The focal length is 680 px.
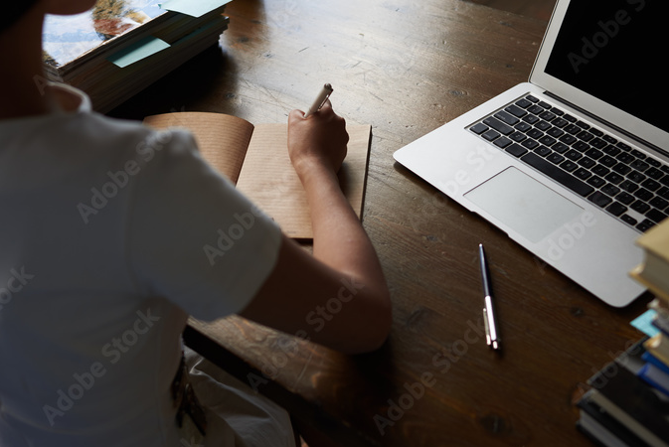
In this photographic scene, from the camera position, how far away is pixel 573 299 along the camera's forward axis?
2.38 feet

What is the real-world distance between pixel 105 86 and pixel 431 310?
2.07ft

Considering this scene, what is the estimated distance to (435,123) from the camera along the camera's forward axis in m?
0.98

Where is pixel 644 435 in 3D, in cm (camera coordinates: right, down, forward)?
(25, 17, 56)

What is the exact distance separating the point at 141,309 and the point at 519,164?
528 millimetres

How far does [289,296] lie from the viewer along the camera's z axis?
591 mm

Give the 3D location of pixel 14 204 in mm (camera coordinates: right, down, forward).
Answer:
(-228, -14, 493)

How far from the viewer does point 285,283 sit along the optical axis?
1.91 ft

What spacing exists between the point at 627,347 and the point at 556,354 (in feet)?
0.23

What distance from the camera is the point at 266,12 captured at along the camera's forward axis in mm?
1288

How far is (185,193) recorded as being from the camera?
20.0 inches

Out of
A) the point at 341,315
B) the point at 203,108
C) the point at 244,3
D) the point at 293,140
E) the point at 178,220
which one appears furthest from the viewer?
the point at 244,3

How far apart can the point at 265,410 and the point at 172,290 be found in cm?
42

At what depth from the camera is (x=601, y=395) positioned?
1.90ft

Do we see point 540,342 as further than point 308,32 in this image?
No

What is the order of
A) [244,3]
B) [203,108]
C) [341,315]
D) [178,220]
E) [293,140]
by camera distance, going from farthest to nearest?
1. [244,3]
2. [203,108]
3. [293,140]
4. [341,315]
5. [178,220]

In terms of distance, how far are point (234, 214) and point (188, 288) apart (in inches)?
2.7

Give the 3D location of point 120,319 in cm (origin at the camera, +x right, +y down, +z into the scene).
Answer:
(-17, 8, 56)

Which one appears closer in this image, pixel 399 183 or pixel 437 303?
pixel 437 303

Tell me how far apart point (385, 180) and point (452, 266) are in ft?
0.58

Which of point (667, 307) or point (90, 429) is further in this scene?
point (90, 429)

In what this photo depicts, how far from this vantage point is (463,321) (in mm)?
716

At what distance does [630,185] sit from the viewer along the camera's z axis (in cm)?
83
